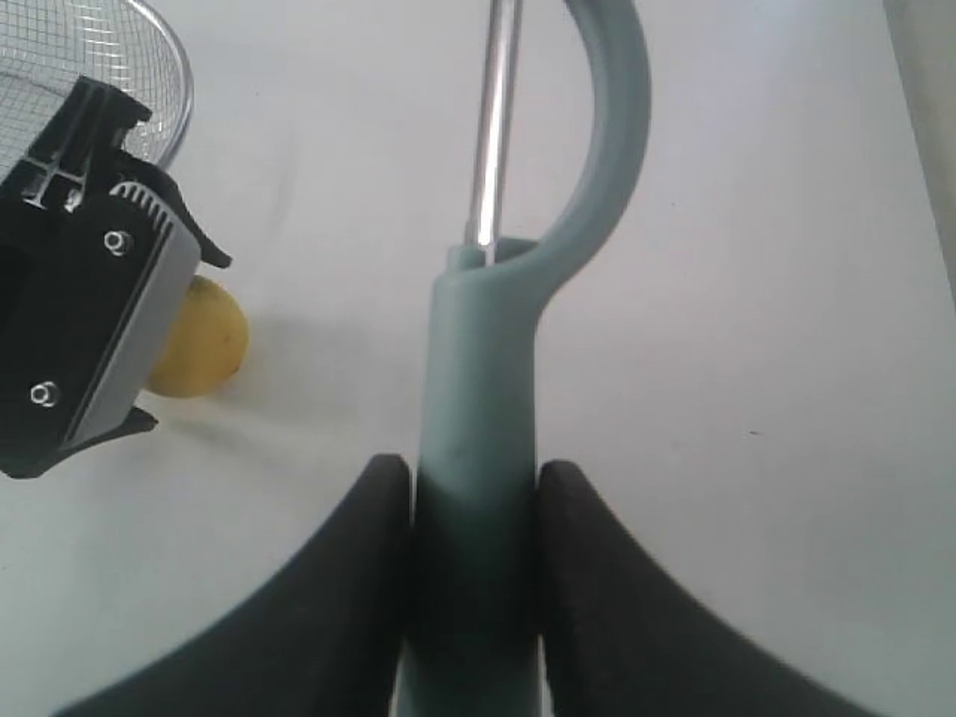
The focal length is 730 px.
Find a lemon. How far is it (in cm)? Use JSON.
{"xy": [202, 341], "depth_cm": 34.2}
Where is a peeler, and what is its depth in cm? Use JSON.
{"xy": [474, 350], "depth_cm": 10.9}
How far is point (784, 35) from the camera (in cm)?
53.0
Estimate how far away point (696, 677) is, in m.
0.060
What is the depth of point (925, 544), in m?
0.367
